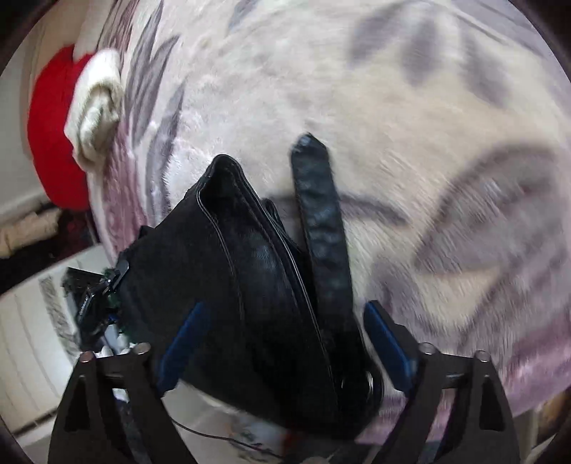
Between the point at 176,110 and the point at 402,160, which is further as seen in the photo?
the point at 176,110

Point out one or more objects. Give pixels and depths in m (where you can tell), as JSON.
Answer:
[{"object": "blanket", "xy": [392, 107], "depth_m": 0.103}, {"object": "jacket", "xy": [249, 271]}, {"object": "loose strap", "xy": [321, 214], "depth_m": 0.149}]

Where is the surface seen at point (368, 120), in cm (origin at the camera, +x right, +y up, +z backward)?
(5.3, 7.6, -11.6)

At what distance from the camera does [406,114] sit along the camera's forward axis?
10.0 centimetres

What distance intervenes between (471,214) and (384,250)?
6.6 centimetres

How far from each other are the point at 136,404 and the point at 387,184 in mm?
161

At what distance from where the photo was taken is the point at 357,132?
0.12 metres

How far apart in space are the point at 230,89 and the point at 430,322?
26.9 centimetres

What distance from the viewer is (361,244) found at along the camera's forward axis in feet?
0.49

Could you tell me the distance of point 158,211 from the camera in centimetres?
31.4

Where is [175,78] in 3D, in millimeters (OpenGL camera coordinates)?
(-149, 225, -214)

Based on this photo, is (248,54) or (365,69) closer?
(365,69)

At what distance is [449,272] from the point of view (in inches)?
4.71

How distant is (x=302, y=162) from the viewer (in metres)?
0.15

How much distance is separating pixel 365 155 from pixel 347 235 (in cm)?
5.8

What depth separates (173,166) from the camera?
25.9 centimetres

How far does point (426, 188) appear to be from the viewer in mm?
110

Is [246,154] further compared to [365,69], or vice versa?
[246,154]
